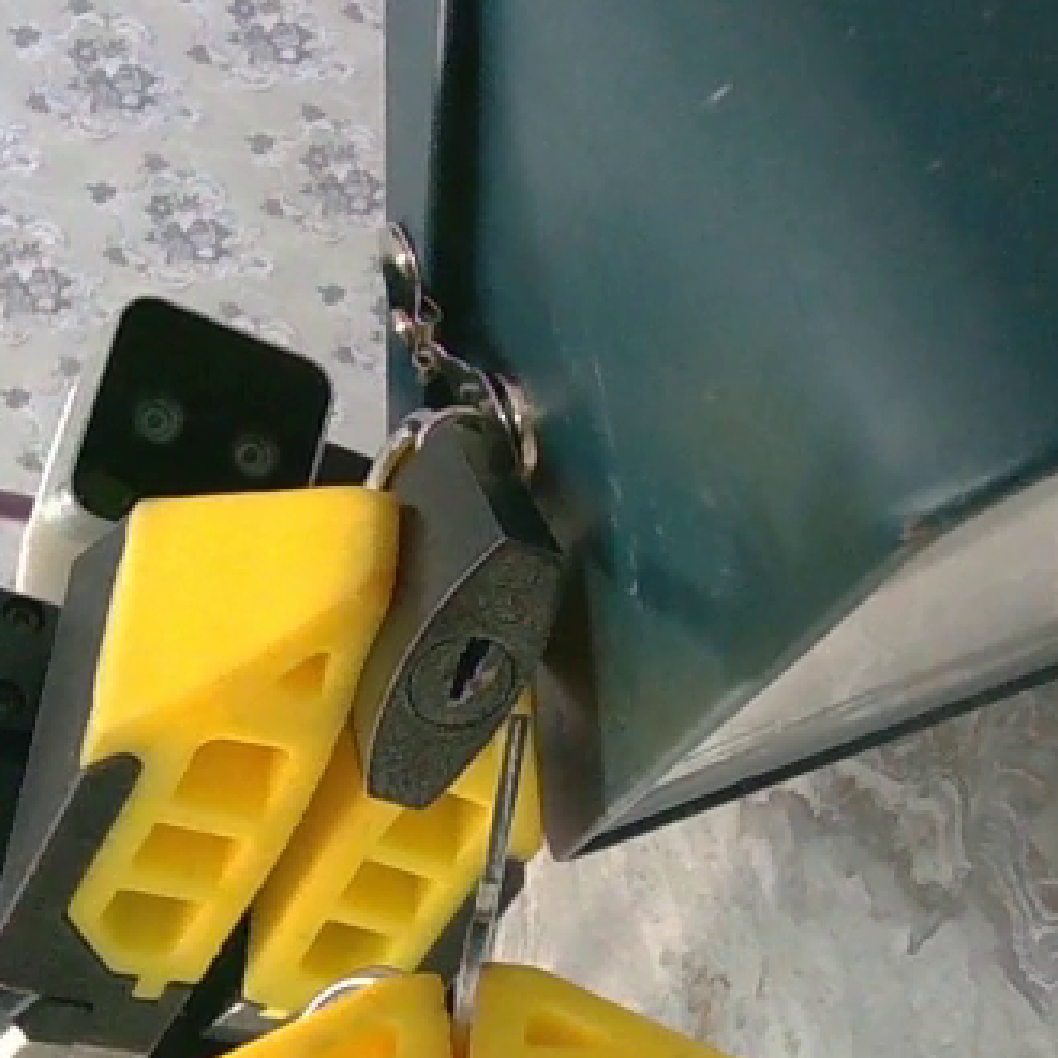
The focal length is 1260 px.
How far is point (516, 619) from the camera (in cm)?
12.1
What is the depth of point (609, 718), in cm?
12.5
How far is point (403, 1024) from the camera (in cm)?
8.2
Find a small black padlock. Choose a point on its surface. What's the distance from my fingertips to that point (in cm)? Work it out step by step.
Where the fingertips would meet: pixel (459, 1043), depth ≈ 9.3 cm
Small black padlock: pixel (458, 647), depth ≈ 12.2 cm
Forward = object depth - fingertip depth = 12.2 - 9.3 = 2.9 cm
Right of the fingertips ≈ 0.0 cm
Down from the fingertips ≈ -2.8 cm
Total distance = sqrt(forward^2 + right^2 + down^2) = sqrt(2.9^2 + 0.0^2 + (-2.8)^2) = 4.0 cm
